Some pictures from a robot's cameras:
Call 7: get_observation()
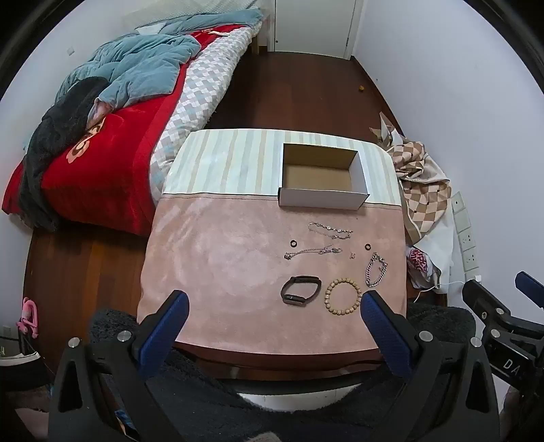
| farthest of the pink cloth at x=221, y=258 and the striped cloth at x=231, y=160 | striped cloth |
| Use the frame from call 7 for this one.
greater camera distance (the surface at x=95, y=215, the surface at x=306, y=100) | surface at x=306, y=100 |
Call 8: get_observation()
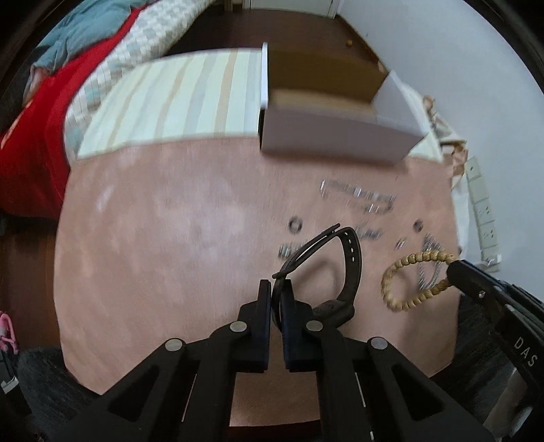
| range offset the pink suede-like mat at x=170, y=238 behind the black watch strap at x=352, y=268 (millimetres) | 58 |
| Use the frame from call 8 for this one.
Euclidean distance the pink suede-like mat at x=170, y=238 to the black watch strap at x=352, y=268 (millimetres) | 172 |
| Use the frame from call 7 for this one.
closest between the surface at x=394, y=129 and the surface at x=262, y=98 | surface at x=394, y=129 |
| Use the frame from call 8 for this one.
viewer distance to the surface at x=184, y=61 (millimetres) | 260 |
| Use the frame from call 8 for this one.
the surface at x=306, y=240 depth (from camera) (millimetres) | 209 |
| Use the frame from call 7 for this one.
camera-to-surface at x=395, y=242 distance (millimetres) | 420 |
